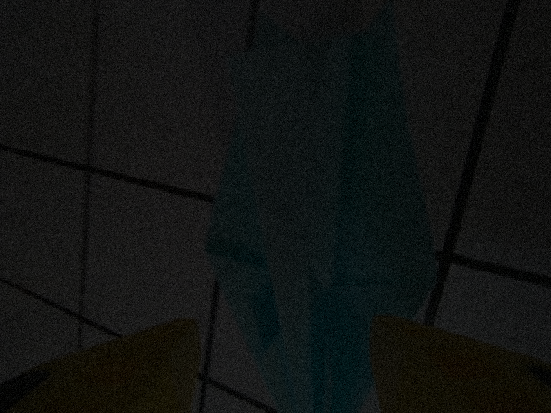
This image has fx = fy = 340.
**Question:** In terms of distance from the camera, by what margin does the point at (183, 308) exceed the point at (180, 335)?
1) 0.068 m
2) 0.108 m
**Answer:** 2)

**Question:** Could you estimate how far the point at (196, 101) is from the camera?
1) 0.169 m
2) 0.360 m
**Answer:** 1)

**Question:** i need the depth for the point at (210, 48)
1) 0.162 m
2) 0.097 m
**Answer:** 1)

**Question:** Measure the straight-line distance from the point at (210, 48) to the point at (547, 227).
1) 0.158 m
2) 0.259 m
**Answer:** 1)

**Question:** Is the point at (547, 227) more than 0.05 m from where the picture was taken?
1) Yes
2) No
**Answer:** 1)

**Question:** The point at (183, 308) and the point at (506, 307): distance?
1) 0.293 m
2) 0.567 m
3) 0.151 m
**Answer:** 3)

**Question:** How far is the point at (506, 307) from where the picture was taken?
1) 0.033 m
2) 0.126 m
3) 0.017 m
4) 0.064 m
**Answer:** 2)

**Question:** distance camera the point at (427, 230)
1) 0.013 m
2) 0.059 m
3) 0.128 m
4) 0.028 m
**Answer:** 3)

